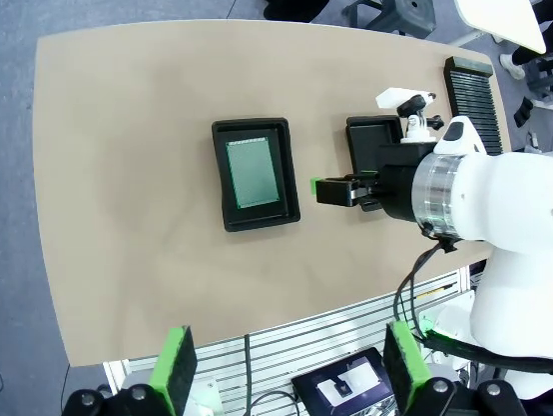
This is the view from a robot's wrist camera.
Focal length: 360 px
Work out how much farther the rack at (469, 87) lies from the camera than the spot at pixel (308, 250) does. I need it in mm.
~157 millimeters
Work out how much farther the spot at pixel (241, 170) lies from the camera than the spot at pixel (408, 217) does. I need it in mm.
~261 millimeters
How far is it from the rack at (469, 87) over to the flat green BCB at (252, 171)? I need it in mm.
~649 millimeters
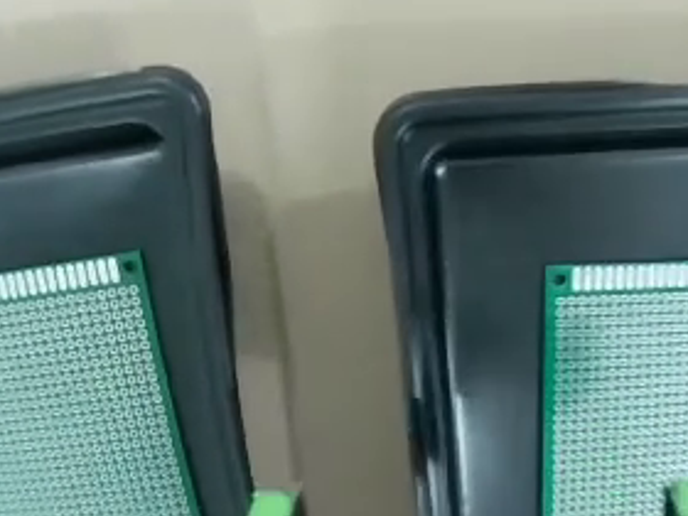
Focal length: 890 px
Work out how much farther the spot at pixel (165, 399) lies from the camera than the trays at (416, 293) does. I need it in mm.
~40 millimeters
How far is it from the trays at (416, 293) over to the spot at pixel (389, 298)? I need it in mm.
~39 millimeters
